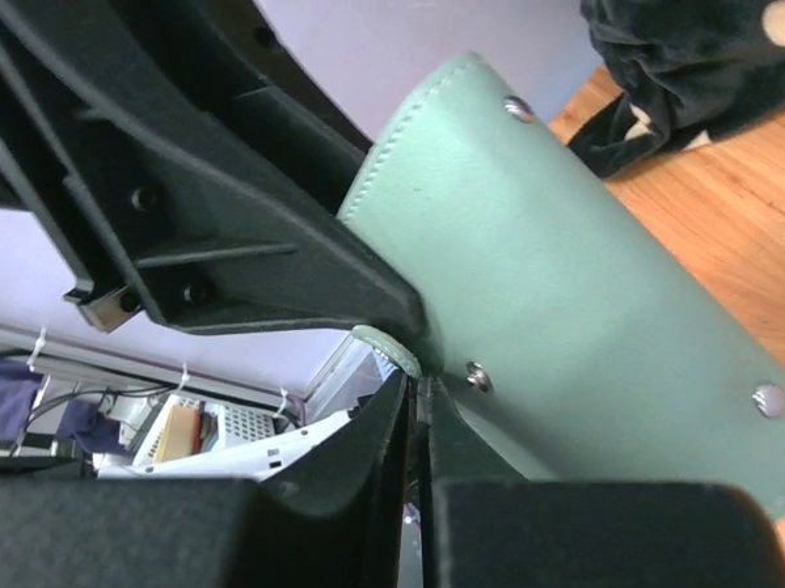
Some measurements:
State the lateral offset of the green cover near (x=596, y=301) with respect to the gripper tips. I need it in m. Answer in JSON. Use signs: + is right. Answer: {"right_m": 0.036}
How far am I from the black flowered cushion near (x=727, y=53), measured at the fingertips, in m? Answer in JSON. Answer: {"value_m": 0.374}
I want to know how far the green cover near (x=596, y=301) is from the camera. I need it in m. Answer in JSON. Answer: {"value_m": 0.109}
